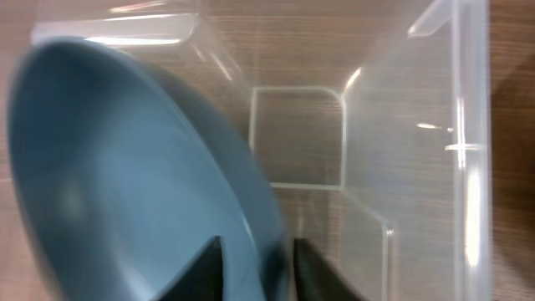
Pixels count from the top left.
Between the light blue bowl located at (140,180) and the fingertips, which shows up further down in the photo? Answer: the fingertips
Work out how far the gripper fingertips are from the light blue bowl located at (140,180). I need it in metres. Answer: 0.082 meters
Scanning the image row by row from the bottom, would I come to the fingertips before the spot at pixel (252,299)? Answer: no
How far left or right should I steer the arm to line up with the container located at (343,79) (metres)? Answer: right: 0.059 meters
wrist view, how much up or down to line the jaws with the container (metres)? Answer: up: 0.033 meters
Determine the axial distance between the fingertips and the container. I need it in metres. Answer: 0.141 meters
